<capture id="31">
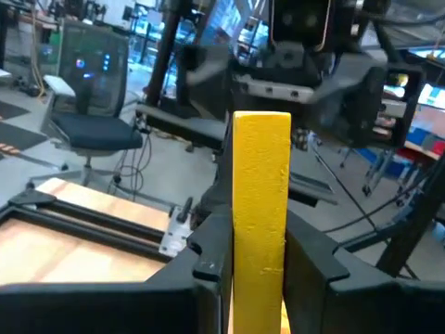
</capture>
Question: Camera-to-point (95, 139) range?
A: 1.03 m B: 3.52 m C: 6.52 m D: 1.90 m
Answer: D

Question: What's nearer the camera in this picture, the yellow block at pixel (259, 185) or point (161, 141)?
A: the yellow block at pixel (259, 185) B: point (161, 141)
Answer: A

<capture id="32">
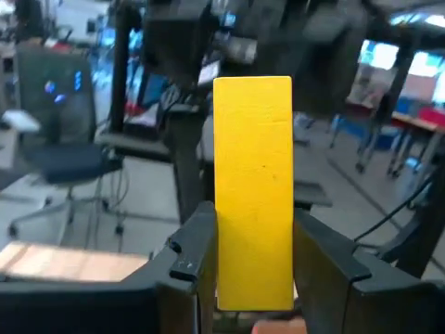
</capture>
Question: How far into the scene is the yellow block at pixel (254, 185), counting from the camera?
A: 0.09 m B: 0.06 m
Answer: A

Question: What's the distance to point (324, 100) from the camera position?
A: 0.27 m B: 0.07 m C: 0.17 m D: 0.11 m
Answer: C

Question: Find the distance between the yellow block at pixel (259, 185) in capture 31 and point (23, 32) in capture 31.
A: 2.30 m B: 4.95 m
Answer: B

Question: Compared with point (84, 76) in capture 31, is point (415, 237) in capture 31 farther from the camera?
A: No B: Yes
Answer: A

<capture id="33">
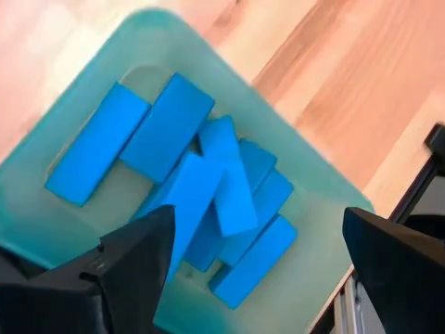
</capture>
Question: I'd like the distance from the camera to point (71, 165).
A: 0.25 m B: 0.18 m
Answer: B

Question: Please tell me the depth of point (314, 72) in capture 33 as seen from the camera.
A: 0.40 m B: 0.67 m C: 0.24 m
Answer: C

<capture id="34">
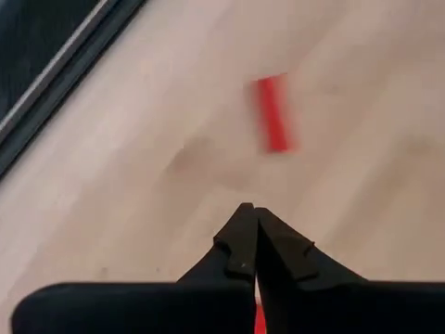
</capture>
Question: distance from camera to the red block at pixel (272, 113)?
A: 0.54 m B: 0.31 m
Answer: B

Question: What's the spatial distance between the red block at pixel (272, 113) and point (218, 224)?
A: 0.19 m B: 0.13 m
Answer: B

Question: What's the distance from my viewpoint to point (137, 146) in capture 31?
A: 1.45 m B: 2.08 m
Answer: B

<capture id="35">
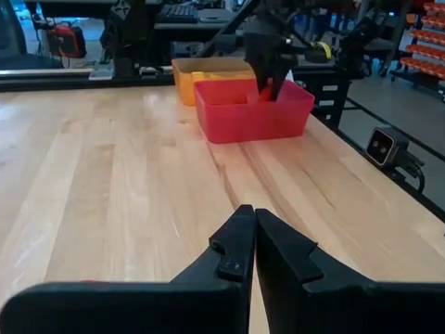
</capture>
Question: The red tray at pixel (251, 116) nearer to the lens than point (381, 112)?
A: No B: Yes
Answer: B

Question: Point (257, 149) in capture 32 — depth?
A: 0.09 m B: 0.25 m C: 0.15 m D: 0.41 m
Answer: A

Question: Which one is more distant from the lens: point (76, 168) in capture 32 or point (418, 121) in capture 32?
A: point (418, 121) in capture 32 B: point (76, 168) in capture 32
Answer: A

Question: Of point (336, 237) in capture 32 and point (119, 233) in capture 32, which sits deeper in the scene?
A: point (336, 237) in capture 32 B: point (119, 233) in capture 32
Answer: B

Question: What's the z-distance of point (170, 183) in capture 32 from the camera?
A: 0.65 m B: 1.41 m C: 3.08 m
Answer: C

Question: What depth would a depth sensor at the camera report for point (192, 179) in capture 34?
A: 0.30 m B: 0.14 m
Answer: A

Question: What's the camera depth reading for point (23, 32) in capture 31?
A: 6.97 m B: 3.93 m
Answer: B

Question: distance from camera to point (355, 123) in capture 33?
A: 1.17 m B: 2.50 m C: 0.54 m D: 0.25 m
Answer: D

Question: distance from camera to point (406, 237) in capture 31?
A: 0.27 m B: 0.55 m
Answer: B

